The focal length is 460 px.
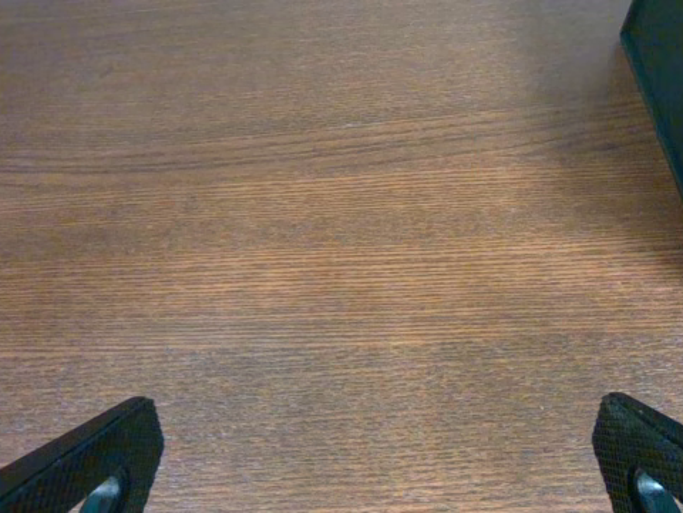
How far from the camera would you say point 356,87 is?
0.29 meters

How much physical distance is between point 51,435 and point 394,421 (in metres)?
0.14

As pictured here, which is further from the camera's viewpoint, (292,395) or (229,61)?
(229,61)

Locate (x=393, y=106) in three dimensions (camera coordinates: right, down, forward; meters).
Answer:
(0.031, -0.089, 0.273)

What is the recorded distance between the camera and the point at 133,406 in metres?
0.09

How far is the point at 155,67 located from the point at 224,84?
0.06m

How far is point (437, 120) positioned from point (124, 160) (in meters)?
0.18

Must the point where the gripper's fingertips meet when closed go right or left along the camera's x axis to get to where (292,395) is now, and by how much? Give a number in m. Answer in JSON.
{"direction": "left", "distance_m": 0.027}

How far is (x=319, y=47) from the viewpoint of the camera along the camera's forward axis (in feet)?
1.02

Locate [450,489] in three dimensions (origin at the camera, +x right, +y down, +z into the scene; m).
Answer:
(0.041, 0.087, 0.169)

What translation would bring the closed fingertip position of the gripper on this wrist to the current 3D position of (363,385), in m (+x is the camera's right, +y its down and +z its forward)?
(0.002, 0.020, 0.099)

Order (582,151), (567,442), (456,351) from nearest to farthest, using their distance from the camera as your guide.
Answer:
(567,442)
(456,351)
(582,151)

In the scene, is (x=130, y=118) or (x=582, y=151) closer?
(x=582, y=151)

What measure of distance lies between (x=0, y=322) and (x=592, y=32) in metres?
0.37

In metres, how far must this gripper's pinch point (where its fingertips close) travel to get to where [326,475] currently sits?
0.10

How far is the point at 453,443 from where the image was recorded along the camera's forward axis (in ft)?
0.58

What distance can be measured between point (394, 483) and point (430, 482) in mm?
13

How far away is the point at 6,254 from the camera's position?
25.9cm

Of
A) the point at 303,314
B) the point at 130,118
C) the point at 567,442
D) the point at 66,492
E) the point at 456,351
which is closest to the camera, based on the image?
the point at 66,492

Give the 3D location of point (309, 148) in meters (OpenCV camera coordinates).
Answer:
(-0.017, -0.061, 0.266)

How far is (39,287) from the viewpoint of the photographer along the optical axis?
0.24 metres

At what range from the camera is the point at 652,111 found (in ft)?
0.78

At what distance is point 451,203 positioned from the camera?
232mm

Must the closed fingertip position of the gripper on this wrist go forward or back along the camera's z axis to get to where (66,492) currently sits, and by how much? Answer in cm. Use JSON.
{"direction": "back", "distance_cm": 2.3}

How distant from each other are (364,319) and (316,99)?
0.492ft

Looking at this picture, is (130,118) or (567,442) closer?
(567,442)

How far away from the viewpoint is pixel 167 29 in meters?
0.35
